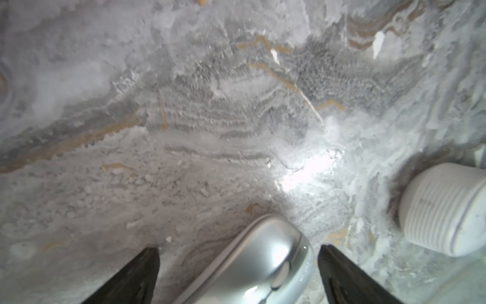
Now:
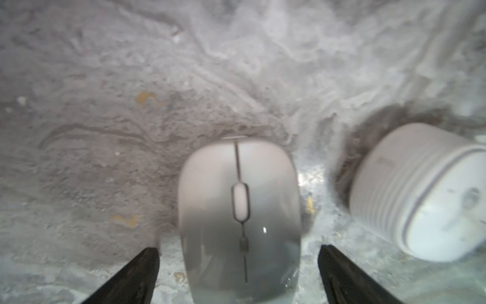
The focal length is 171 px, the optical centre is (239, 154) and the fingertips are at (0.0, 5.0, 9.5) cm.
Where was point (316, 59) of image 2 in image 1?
[361, 144]
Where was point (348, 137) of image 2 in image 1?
[389, 184]
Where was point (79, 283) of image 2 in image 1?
out of view
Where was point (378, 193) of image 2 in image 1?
[427, 225]
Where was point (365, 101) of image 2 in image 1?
[397, 157]
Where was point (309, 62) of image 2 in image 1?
[356, 148]
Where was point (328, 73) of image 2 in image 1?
[369, 150]
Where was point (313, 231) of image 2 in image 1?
[375, 253]
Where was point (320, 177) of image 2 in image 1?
[375, 216]
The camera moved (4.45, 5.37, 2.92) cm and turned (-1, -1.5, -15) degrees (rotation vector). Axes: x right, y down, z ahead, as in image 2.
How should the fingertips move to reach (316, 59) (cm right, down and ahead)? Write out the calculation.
Same point in image 1: (361, 144)
Lens distortion: small
Without the rotation = (361, 144) rotated by (1, 1.5, 15) degrees = (367, 174)
Disparity in y = 174 - 59 = 115 px
Pixels from centre = 174 - 154 = 20 px
Depth = (focal length × move down - pixels from centre × move ahead) / disparity = (171 × 5.37 - 20 × 2.92) / 115 = (918.27 - 58.4) / 115 = 859.87 / 115 = 7.5 cm
Right of the camera ≈ 3.4 cm
Down from the camera ≈ -3.9 cm
Offset = (right, down, depth) - fingertips = (3.4, -3.9, 7.5) - (0.0, 5.0, 9.5) = (3.4, -8.9, -2.0) cm
Between the fingers? no
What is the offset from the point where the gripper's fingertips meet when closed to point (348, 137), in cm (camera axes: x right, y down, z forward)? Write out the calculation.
Same point in image 1: (389, 184)
Lens distortion: small
Without the rotation = (389, 184) rotated by (1, 1.5, 15) degrees = (383, 221)
Disparity in y = 221 - 137 = 84 px
Pixels from centre = 221 - 154 = 67 px
Depth = (focal length × move down - pixels from centre × move ahead) / disparity = (171 × 5.37 - 67 × 2.92) / 84 = (918.27 - 195.64) / 84 = 722.63 / 84 = 8.6 cm
Right of the camera = (x - centre x) × depth / focal length = (348 - 239) × 8.6 / 171 = 5.5 cm
Down from the camera = (y - centre y) × depth / focal length = (137 - 154) × 8.6 / 171 = -0.9 cm
Offset = (right, down, depth) - fingertips = (5.5, -0.9, 8.6) - (0.0, 5.0, 9.5) = (5.5, -5.9, -0.9) cm
Between the fingers? no
